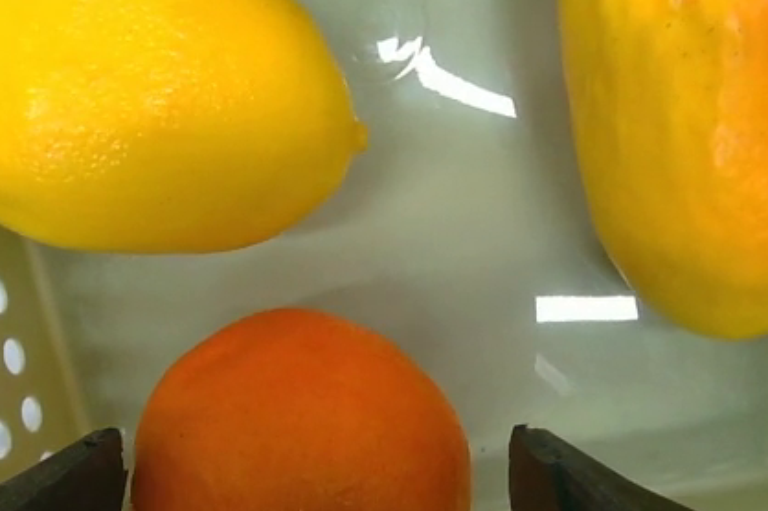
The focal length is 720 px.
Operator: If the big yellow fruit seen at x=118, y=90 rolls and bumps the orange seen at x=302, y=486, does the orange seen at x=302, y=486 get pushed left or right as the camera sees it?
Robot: right
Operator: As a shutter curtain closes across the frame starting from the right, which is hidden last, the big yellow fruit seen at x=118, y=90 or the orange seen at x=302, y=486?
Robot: the big yellow fruit
